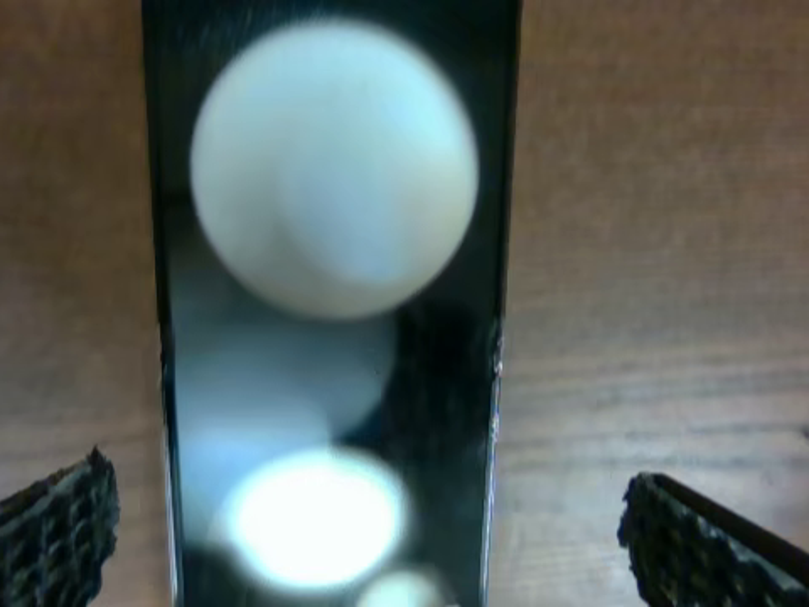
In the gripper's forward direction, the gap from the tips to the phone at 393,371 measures 1.3 in.
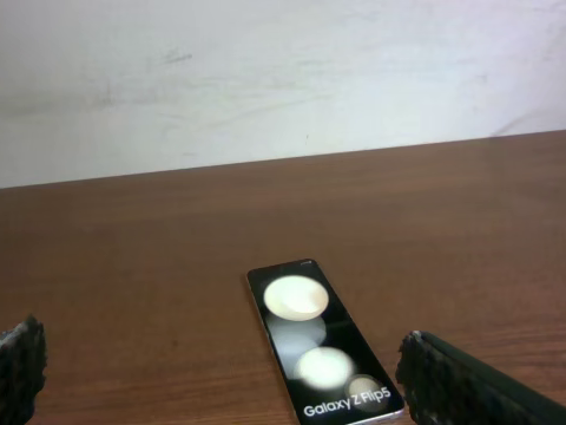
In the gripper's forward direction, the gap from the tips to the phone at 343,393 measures 4.3 in.
